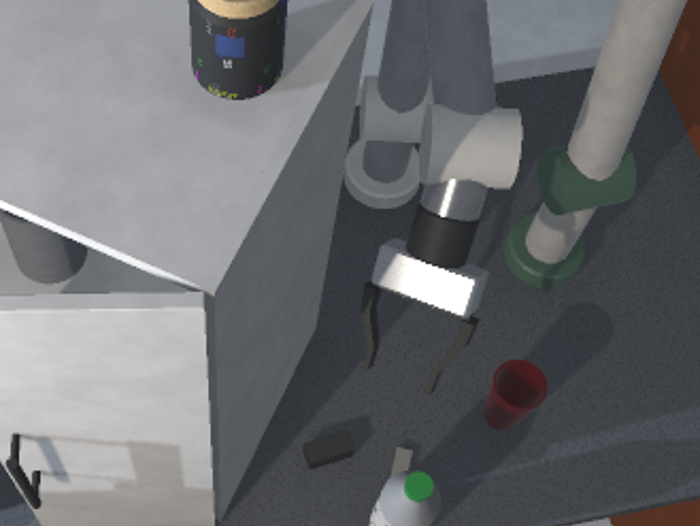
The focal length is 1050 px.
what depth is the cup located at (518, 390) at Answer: 52.8 inches.
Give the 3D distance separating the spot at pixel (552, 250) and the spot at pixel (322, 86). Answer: Looks like 26.4 inches.
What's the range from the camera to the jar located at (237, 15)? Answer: The depth is 28.1 inches.
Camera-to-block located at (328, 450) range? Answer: The block located at (328, 450) sits about 50.5 inches away.
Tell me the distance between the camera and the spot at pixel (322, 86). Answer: About 31.9 inches from the camera.
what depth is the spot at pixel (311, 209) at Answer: 38.3 inches.
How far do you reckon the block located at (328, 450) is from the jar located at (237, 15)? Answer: About 27.4 inches.
